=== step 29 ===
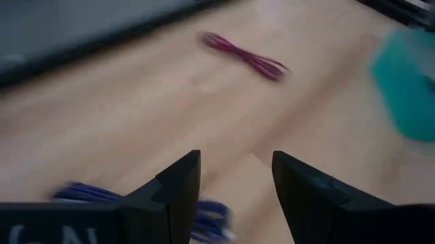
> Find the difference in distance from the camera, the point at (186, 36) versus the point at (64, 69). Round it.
8 centimeters
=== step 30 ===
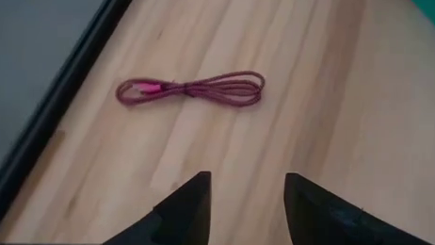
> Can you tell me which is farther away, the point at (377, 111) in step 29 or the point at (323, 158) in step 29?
the point at (377, 111) in step 29
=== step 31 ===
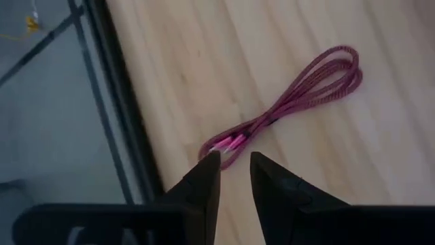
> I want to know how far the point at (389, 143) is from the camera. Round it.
15 centimeters
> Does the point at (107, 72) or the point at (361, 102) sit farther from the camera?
the point at (107, 72)
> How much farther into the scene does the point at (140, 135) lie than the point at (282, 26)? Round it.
6 centimeters
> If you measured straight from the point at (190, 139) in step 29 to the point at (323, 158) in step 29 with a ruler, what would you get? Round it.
18 centimeters
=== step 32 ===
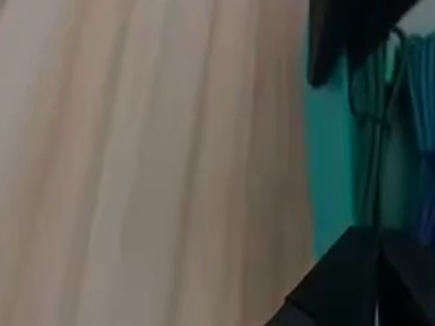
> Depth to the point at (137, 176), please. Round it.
25 centimeters
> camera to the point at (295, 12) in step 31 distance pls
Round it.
17 centimeters
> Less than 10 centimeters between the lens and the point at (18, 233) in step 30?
no
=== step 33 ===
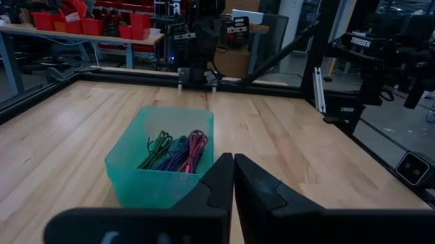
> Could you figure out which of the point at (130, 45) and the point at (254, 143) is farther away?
the point at (130, 45)
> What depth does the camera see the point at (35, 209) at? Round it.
27 centimeters
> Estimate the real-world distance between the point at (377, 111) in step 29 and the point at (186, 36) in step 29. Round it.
34 centimeters
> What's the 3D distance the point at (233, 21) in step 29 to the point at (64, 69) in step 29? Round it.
30 centimeters
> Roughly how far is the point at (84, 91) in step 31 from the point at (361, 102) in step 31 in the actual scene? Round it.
31 centimeters
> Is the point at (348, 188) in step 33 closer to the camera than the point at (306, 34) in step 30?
no
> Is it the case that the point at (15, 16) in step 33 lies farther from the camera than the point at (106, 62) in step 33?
no
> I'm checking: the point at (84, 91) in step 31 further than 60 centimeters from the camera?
no
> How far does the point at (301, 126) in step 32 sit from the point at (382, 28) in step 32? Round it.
7 centimeters
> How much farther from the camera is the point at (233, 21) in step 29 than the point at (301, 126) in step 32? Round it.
15 centimeters
